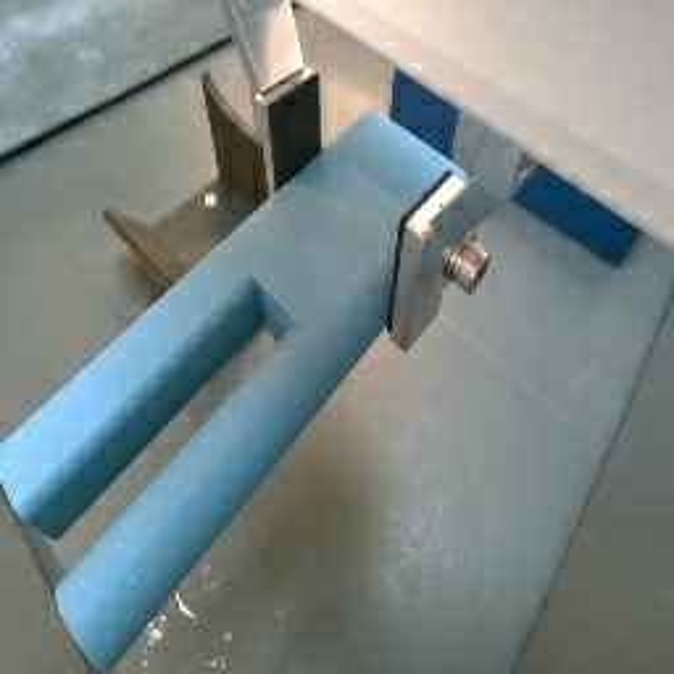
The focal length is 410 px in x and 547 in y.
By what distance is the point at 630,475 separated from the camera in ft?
0.707

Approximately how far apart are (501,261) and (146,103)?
37.5 cm

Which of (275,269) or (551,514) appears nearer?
(275,269)

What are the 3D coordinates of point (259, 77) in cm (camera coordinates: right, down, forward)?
(-2.3, -6.6, 13.7)

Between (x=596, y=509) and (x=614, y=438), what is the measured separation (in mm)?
51

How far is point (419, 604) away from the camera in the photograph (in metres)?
0.203

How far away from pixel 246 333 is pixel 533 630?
17.8 cm

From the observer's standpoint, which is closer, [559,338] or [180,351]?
[180,351]

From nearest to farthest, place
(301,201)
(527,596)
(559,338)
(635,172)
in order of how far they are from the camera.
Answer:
(635,172) < (301,201) < (527,596) < (559,338)

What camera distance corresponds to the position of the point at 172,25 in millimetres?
462

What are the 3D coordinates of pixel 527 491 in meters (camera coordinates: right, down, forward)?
(0.112, 0.065, 0.231)

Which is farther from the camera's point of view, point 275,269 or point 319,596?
point 319,596

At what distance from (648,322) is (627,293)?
2.2cm

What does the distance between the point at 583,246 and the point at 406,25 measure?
0.312 m

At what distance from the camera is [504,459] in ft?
0.788

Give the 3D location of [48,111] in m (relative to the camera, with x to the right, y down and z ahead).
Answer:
(-0.275, -0.166, 0.399)

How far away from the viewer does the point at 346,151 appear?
0.504 ft

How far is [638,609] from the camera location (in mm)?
171

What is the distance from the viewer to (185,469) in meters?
0.107

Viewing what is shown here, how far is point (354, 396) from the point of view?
0.261m

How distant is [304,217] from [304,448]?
13.2cm

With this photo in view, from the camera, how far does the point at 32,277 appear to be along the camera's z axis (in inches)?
12.26

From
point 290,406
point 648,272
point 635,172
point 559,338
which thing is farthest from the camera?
point 648,272
